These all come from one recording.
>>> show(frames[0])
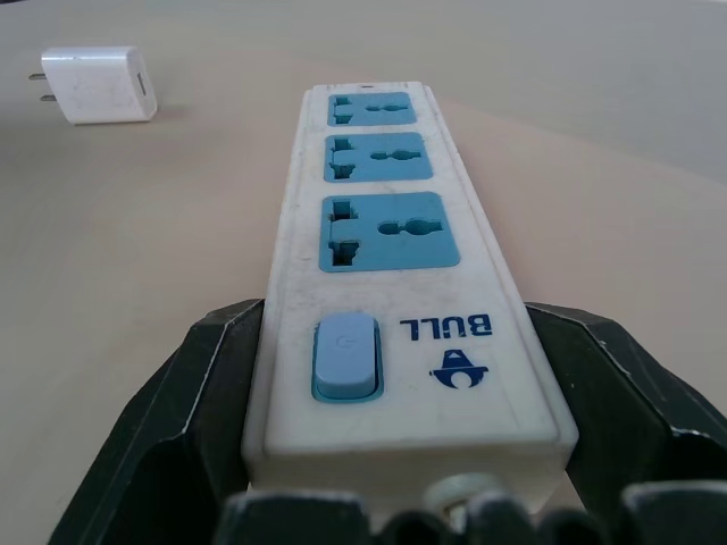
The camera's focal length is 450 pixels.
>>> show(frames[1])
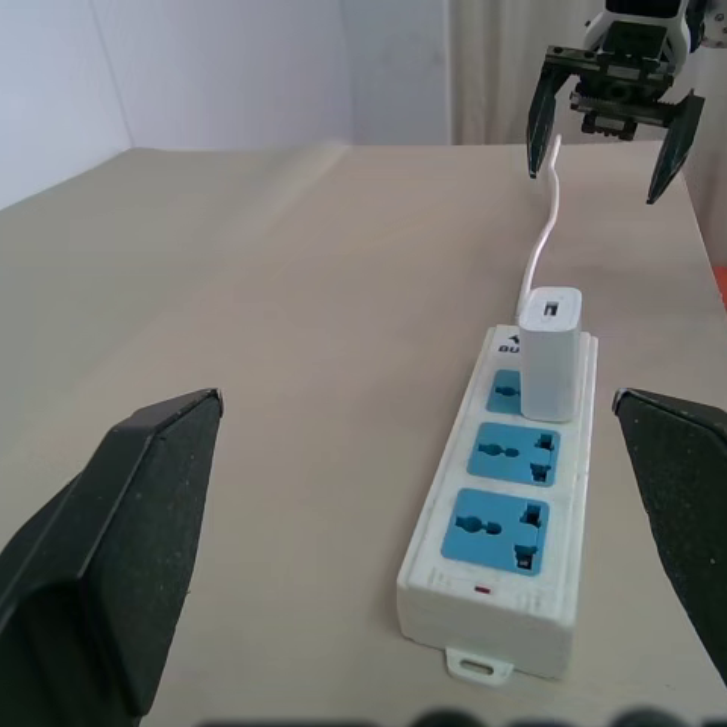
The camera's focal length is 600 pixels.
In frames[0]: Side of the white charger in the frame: left.
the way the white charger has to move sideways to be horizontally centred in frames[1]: left.
